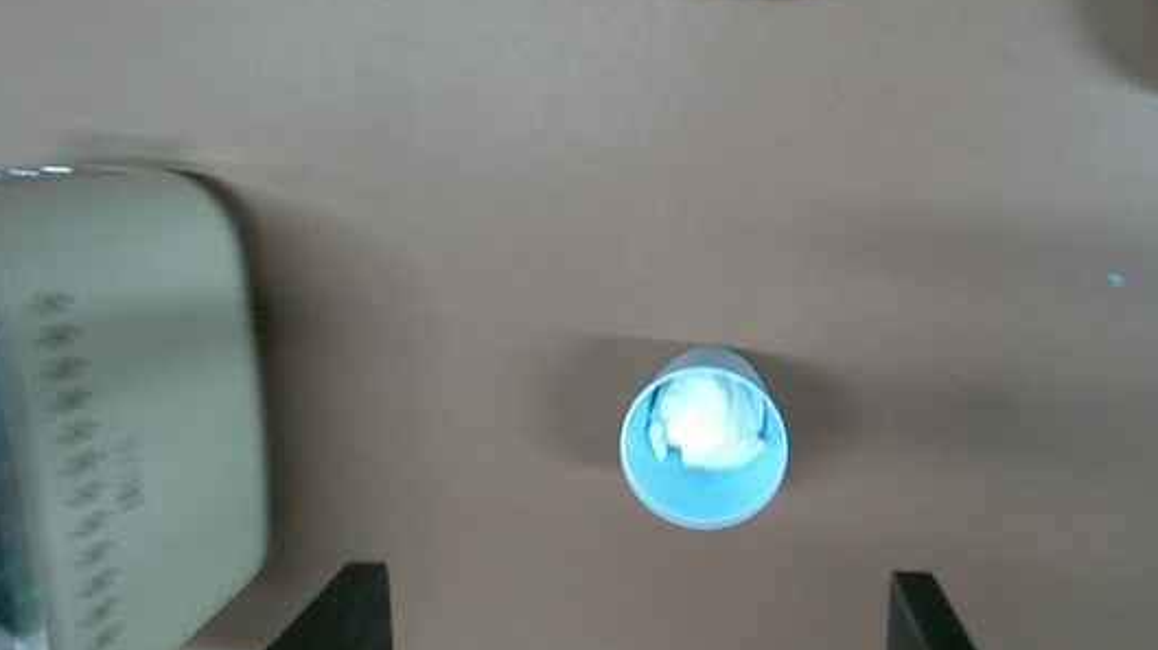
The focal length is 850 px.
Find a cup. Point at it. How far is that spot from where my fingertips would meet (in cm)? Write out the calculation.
Where the fingertips would meet: pixel (640, 616), depth ≈ 16.4 cm
Cup: pixel (703, 500), depth ≈ 41.7 cm
Ahead = object depth - fingertip depth = 41.7 - 16.4 = 25.3 cm
Right of the fingertips ≈ 1.5 cm
Down from the fingertips ≈ 3.8 cm
Straight-line distance = sqrt(ahead^2 + right^2 + down^2) = sqrt(25.3^2 + 1.5^2 + 3.8^2) = 25.6 cm
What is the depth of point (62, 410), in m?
0.329
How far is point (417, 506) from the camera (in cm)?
49.0
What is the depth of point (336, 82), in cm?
44.5
